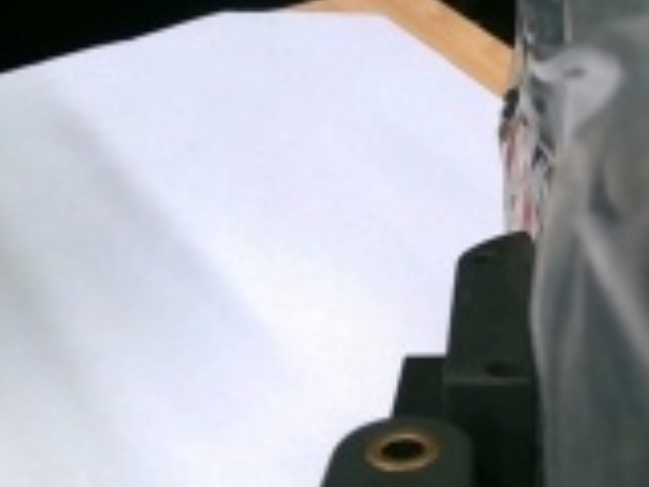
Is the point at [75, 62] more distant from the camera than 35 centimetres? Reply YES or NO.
YES.

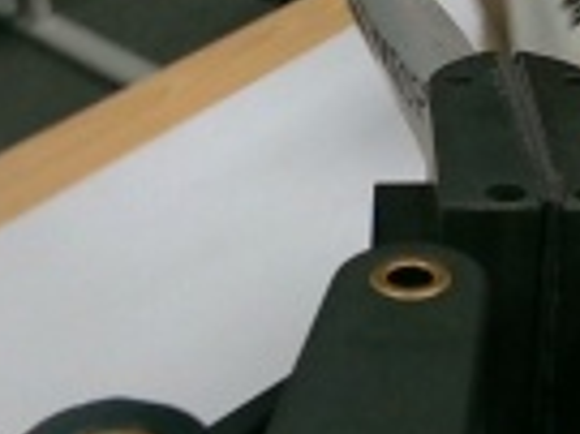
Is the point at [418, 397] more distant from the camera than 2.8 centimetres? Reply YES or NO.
YES.

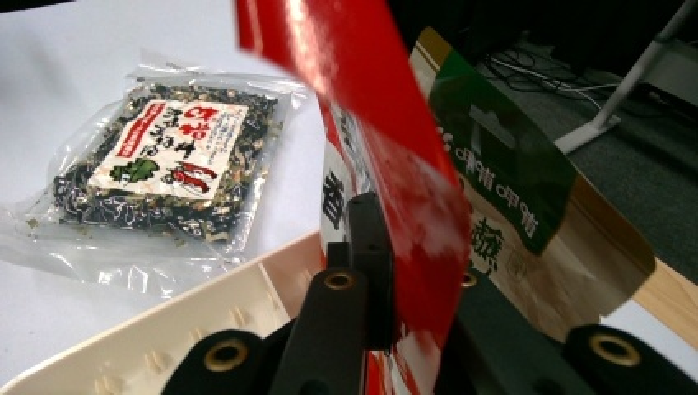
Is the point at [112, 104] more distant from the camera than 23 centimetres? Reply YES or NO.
YES.

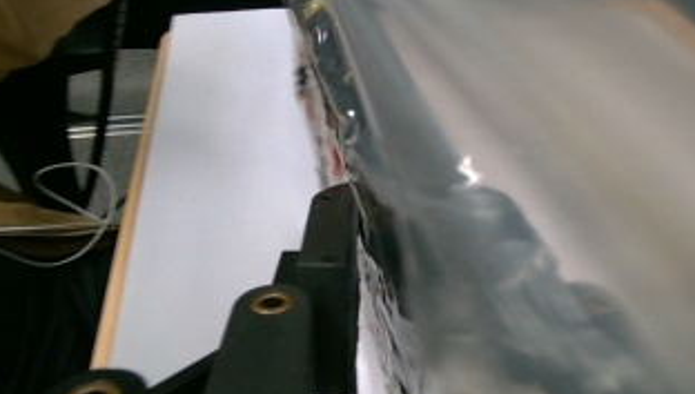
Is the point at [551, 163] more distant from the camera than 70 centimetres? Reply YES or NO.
NO.

